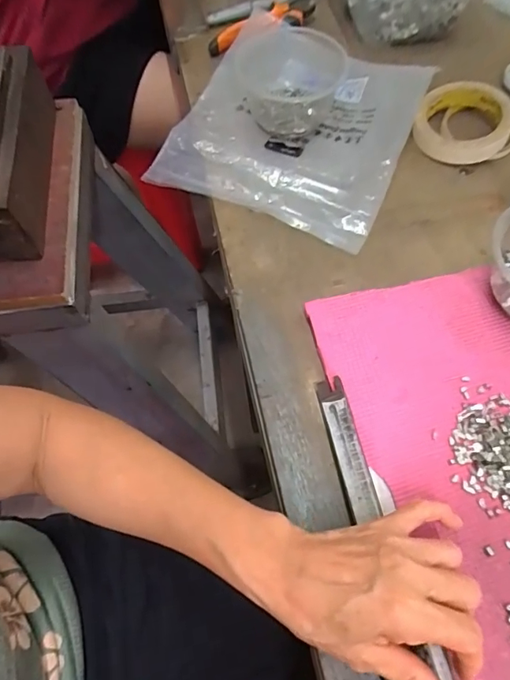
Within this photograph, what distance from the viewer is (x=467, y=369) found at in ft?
1.260

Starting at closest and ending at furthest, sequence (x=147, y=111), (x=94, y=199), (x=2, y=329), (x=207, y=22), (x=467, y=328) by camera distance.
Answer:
(x=467, y=328)
(x=2, y=329)
(x=207, y=22)
(x=94, y=199)
(x=147, y=111)

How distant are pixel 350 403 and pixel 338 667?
0.181 metres

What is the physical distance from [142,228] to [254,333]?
1.531ft

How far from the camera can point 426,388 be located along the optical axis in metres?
0.379

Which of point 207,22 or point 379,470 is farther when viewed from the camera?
point 207,22

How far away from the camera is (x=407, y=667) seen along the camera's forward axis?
268mm

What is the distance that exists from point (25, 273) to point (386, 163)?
385mm

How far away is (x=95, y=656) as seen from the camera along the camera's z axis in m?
0.402

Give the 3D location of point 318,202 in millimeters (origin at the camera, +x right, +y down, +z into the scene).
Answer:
(65, -139, 487)

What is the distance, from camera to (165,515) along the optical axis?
30.7 cm

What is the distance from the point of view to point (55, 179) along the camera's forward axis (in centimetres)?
56.6

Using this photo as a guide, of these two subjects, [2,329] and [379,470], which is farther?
[2,329]

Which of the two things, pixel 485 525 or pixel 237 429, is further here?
pixel 237 429

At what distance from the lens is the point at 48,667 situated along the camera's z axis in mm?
371

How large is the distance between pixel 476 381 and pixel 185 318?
0.838 meters

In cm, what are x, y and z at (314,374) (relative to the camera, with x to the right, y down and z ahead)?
(5.1, 3.0, 40.4)

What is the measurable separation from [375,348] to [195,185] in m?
0.248

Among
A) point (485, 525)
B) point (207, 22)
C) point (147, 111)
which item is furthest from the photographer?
point (147, 111)

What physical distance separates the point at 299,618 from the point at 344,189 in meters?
0.389

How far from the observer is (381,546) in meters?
0.281

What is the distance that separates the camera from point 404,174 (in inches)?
19.45

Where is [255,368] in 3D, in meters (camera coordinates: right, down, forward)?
(0.001, 0.024, 0.404)
